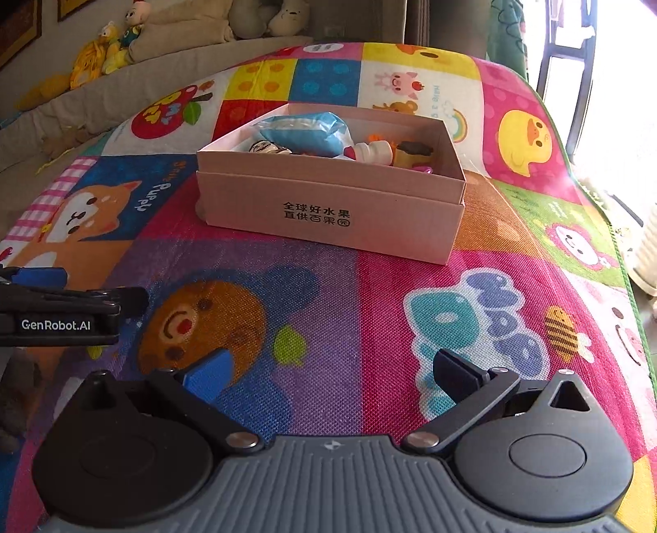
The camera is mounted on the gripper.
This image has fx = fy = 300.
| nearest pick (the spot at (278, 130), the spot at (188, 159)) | the spot at (278, 130) |
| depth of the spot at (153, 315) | 0.173 m |
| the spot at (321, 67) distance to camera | 0.385 m |
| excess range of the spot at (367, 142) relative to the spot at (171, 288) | 0.152 m |
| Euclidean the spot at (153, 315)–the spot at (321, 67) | 0.415 m |
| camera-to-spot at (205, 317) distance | 0.175 m |
